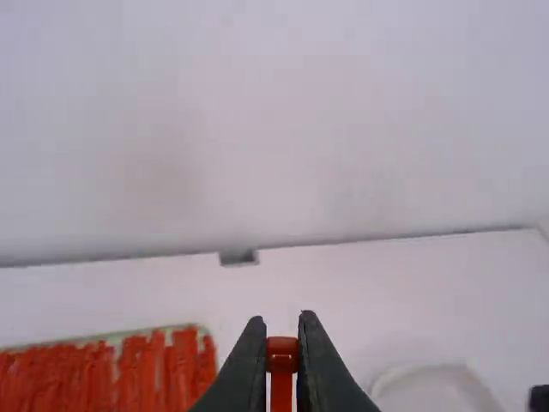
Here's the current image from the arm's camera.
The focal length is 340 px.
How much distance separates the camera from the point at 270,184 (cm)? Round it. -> ~51 cm
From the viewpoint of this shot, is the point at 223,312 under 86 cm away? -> Yes
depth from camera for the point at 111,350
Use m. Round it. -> ~0.39 m
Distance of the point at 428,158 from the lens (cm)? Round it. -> ~58 cm
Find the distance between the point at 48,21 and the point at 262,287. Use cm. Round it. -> ~41 cm
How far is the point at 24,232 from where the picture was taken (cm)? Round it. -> ~43 cm
